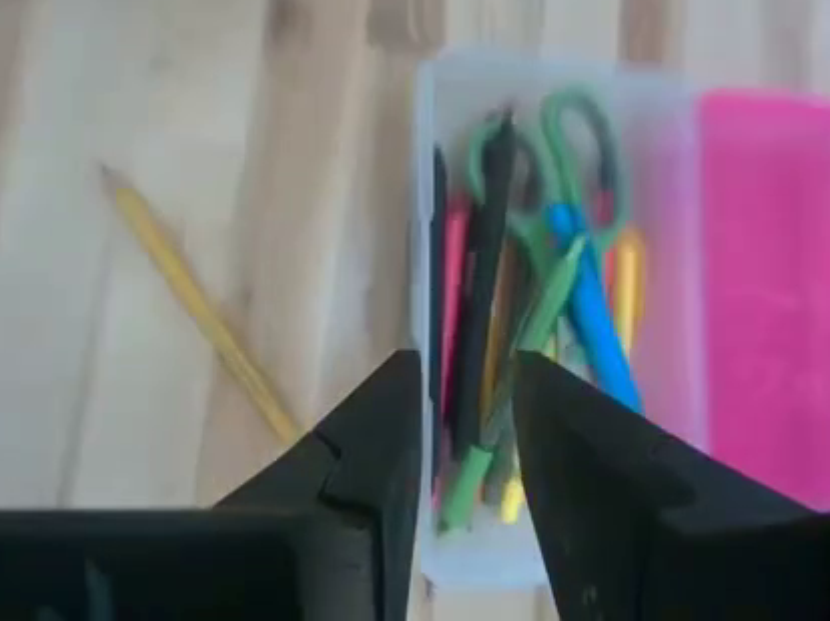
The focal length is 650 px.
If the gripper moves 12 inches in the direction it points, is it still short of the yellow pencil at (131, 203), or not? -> no
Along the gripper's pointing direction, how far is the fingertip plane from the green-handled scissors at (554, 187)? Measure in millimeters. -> 180 millimeters
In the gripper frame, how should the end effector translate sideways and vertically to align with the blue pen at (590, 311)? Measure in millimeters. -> right 67 millimeters and down 59 millimeters
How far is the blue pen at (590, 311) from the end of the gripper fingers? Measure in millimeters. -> 179 millimeters
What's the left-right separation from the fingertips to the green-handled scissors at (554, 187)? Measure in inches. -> right 2.1 inches
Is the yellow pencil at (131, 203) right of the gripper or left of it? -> left
